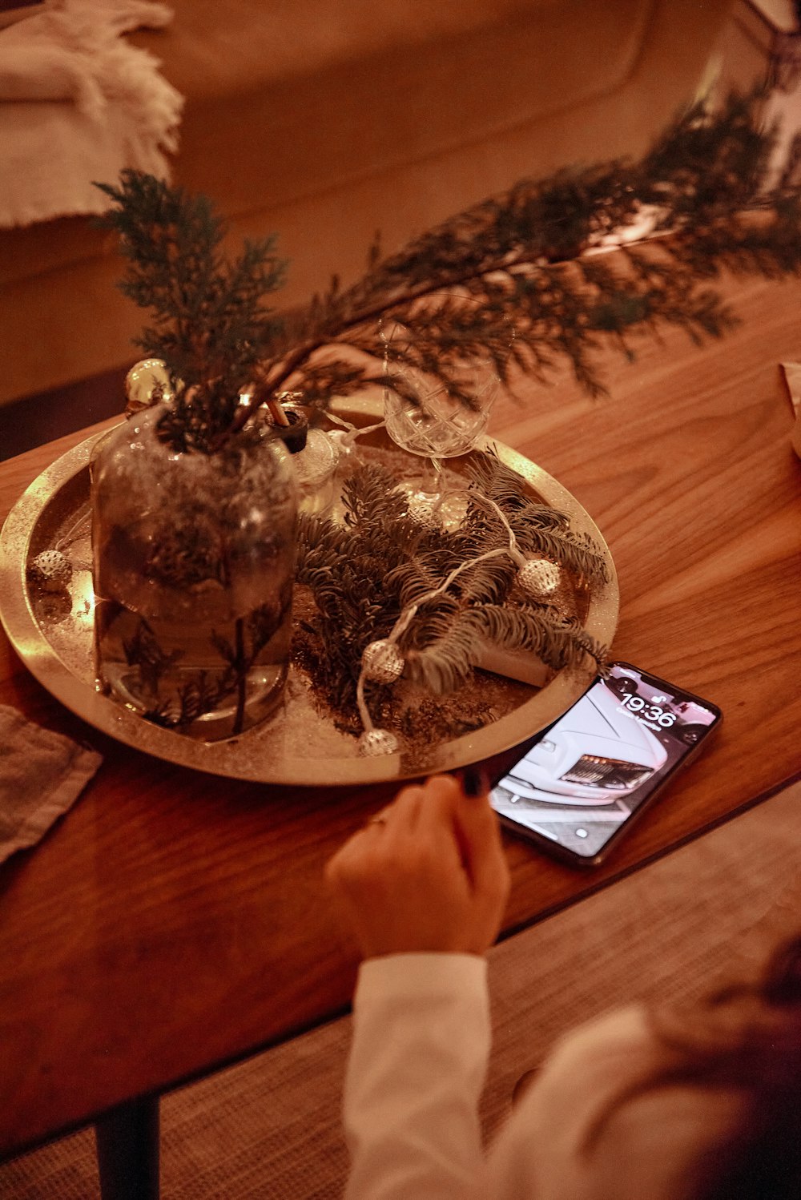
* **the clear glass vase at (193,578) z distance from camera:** 0.913 metres.
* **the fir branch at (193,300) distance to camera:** 0.875 metres.
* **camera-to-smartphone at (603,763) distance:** 1.013 metres.
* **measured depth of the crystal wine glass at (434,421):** 1.165 metres.
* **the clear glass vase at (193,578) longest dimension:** 0.194 metres.
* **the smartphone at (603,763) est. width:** 0.075 metres.
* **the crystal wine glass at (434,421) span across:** 0.073 metres.
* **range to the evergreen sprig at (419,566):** 1.050 metres.
